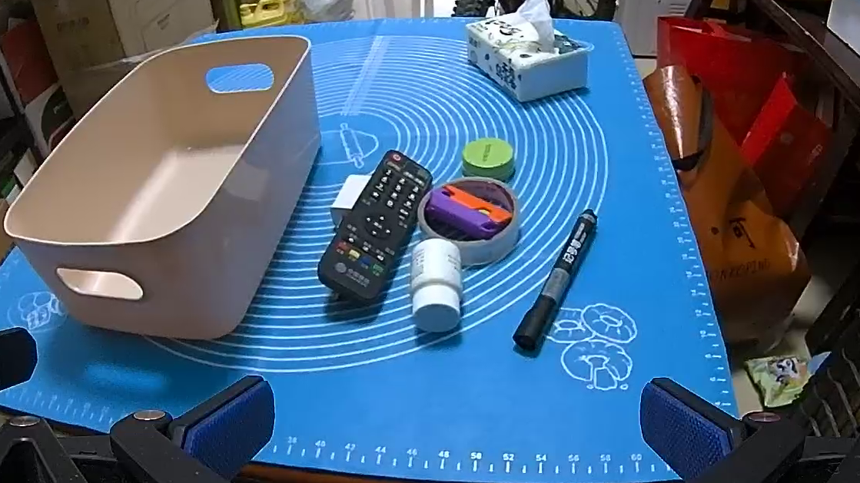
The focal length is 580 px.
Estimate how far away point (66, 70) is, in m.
1.043
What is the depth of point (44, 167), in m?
0.381
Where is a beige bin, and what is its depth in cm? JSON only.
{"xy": [154, 219], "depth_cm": 50.2}
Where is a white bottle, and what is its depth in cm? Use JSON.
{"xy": [436, 260], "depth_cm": 40.0}
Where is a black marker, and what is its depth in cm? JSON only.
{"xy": [539, 315], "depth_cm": 39.2}
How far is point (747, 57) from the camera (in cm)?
106.2
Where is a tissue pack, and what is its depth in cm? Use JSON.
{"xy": [505, 52], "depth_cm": 60.1}
